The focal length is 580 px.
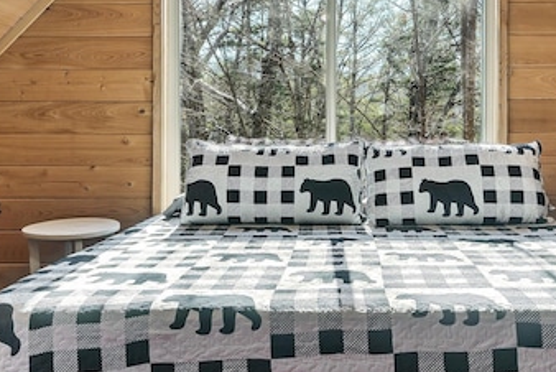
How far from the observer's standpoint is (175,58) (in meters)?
2.70

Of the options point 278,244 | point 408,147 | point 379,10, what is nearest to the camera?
point 278,244

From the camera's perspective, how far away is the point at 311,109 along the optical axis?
8.81 feet

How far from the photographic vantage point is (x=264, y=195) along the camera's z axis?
2098mm

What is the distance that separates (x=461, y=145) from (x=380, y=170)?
1.11ft

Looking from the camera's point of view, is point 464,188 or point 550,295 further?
point 464,188

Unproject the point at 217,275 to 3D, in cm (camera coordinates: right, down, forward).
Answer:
(-14, 21, 144)

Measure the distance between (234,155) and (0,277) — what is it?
1344mm

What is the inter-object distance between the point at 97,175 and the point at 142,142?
248 millimetres

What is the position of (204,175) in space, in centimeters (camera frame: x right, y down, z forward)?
(-26, -4, 214)

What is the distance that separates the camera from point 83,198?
2701 mm

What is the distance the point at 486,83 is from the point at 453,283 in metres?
1.53

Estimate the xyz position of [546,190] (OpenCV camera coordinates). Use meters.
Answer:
(1.19, 0.02, 2.51)

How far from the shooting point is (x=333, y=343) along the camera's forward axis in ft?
3.79

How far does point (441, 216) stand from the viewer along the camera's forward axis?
2.03 m

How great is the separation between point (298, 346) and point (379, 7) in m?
1.89

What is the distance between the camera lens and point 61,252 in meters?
2.68

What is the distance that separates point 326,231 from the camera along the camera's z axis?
1.99 metres

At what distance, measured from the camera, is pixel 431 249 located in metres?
1.69

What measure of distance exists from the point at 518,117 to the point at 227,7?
1.42 metres

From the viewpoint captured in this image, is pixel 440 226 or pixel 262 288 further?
pixel 440 226

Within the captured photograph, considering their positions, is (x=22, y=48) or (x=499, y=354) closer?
(x=499, y=354)

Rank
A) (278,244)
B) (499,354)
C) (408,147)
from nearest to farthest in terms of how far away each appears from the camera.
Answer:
(499,354) → (278,244) → (408,147)
